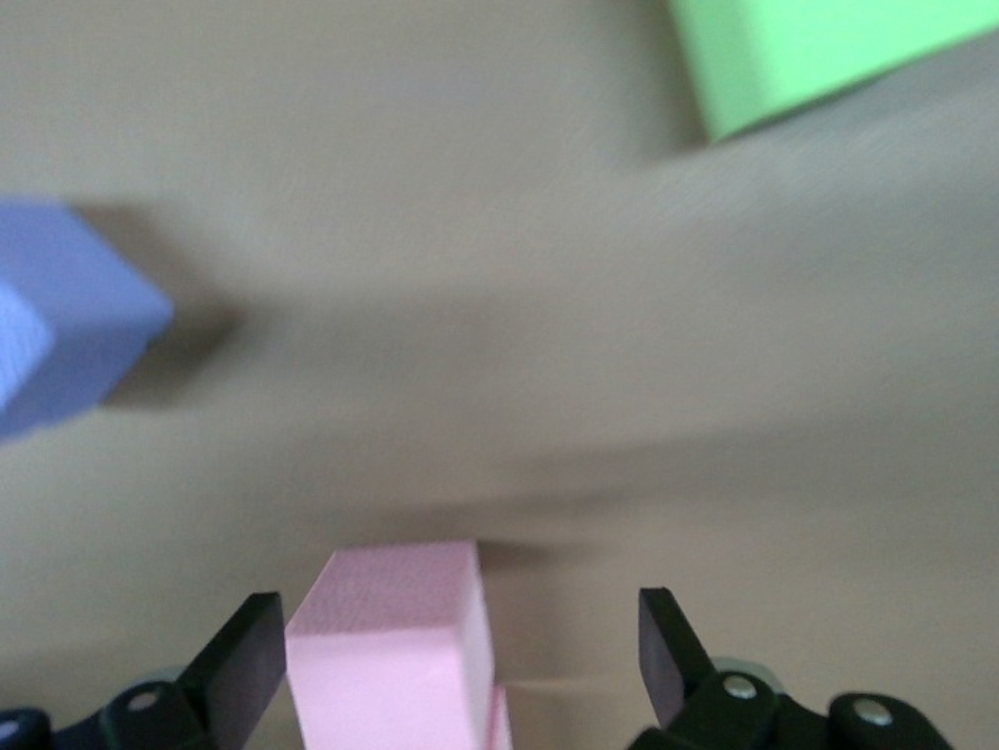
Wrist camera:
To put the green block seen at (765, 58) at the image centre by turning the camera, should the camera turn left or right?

Right

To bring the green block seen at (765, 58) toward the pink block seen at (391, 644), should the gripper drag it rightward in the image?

No

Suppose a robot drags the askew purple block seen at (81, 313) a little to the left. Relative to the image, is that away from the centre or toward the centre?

Away from the centre

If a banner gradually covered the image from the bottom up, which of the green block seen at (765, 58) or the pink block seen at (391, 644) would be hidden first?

The pink block

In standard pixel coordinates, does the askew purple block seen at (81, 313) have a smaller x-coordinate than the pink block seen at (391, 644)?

Yes

